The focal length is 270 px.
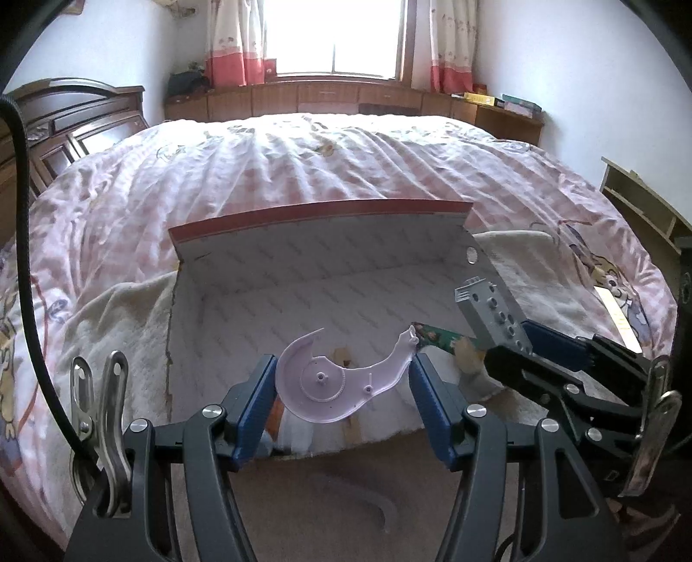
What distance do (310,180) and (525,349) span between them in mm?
364

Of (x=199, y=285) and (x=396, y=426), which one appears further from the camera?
(x=199, y=285)

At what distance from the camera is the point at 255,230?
0.659 ft

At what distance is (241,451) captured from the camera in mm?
64

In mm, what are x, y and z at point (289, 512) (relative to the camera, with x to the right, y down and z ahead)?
(-40, 157, 136)

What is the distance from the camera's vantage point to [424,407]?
0.300ft

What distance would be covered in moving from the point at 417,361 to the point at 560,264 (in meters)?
0.388

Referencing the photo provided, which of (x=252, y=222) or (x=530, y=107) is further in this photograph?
(x=530, y=107)

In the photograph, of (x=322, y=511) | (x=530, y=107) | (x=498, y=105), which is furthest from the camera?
(x=498, y=105)

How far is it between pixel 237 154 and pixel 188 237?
1.169ft

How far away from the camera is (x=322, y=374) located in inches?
4.49

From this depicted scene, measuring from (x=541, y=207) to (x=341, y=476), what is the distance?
1.873ft

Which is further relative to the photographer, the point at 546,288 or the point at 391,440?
the point at 546,288

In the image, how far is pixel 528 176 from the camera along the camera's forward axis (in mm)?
504

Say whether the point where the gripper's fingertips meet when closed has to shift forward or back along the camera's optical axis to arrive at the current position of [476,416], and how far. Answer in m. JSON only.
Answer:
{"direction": "back", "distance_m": 0.059}

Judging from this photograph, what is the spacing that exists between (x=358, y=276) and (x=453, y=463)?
223 mm

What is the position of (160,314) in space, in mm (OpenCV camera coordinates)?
(-191, 24, 225)

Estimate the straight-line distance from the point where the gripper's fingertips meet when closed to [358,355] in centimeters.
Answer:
9.1

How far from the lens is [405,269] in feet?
0.933

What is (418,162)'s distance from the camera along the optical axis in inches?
17.48

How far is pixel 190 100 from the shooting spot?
148.5 centimetres

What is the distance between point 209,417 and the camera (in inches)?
2.73

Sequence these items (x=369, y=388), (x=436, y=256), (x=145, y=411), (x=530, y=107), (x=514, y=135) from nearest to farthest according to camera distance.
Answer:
1. (x=369, y=388)
2. (x=145, y=411)
3. (x=436, y=256)
4. (x=530, y=107)
5. (x=514, y=135)

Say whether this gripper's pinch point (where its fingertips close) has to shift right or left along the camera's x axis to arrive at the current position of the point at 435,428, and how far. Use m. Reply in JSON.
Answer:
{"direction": "right", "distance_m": 0.030}

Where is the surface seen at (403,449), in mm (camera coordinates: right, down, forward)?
(43, 120, 172)

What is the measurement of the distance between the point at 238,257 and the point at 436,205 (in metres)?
0.183

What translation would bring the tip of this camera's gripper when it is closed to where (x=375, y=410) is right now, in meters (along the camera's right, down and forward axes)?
(0.022, 0.057, 0.059)
